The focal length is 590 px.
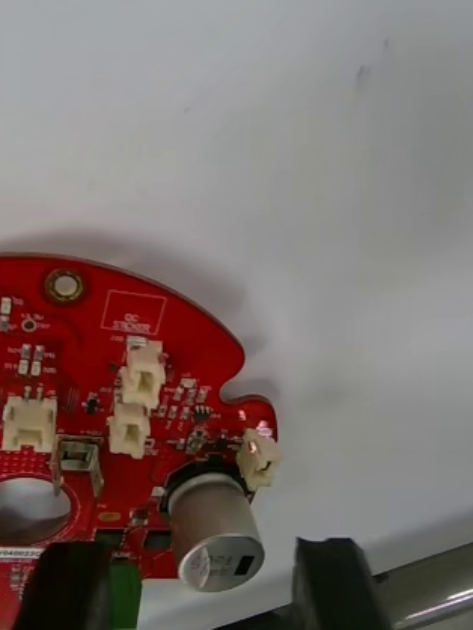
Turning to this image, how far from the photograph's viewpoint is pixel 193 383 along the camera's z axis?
10.4 cm

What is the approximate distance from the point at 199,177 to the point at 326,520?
0.084 m

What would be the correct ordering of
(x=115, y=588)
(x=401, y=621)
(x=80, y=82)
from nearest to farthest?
(x=80, y=82)
(x=115, y=588)
(x=401, y=621)

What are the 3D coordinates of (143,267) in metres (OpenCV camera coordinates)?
(-0.017, -0.009, 0.108)

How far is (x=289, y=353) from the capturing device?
0.397 feet

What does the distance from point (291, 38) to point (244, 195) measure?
0.028 meters

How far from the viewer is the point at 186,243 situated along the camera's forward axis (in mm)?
108

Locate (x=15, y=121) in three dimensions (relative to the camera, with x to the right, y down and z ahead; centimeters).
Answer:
(-3.7, -3.2, 9.5)

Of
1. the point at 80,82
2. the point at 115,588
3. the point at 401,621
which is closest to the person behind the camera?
the point at 80,82

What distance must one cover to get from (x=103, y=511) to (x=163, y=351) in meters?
0.039

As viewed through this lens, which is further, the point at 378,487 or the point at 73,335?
the point at 378,487

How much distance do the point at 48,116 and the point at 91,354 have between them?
0.132 ft

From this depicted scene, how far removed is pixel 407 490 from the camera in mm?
140

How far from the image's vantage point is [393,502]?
141mm

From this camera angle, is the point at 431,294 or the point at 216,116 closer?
the point at 216,116

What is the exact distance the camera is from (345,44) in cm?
10.0

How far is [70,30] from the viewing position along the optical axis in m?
0.091

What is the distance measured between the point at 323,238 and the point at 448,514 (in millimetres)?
77

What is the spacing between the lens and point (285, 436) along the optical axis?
0.128 metres

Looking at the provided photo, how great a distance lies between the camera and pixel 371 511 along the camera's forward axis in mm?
140

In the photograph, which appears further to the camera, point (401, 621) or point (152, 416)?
point (401, 621)

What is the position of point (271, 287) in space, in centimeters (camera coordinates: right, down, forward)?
(0.7, -0.5, 11.5)
